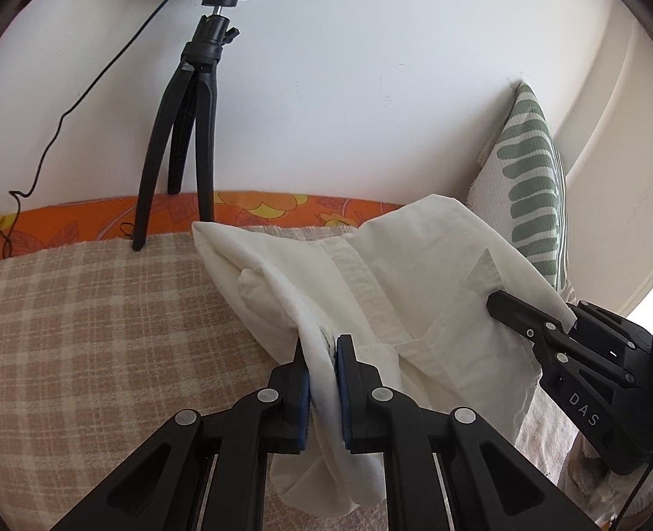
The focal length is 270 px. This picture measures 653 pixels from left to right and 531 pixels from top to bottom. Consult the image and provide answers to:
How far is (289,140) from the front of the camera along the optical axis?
308 mm

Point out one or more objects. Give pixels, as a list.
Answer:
- checked bed cover [90,333]

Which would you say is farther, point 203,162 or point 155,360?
point 203,162

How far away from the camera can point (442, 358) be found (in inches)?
6.21

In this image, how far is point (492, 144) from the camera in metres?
0.472

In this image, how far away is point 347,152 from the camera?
36.7 cm

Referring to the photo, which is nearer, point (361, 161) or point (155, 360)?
point (155, 360)

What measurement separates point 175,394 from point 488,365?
20.6 cm

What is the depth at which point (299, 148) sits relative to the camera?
0.325 meters

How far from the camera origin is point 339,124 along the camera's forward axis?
1.059 ft

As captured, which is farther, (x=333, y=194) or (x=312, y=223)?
(x=333, y=194)

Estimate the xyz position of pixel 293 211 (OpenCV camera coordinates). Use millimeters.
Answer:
(-43, -71, 348)

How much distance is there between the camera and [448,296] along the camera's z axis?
0.559 ft

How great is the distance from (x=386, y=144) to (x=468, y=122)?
210 mm

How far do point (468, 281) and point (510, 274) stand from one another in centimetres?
3.0

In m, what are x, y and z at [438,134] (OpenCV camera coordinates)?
(0.204, -0.239, 0.416)

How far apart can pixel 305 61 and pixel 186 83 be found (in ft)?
0.488

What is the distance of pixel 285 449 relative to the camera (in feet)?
0.204
